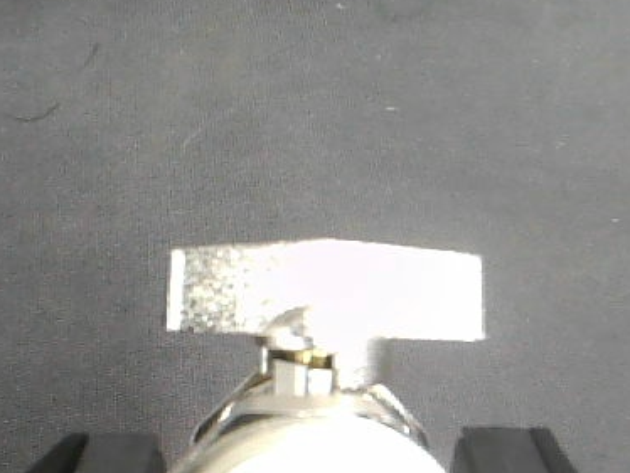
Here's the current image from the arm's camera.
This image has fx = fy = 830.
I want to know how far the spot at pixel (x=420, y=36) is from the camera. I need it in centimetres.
67.3 centimetres.

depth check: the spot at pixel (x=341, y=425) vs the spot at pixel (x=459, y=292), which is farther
The spot at pixel (x=459, y=292).

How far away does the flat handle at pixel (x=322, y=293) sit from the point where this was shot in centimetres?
11.7 centimetres.

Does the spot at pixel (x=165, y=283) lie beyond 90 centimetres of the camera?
No.

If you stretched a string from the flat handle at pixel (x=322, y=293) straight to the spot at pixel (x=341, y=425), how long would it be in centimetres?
2.1 centimetres.

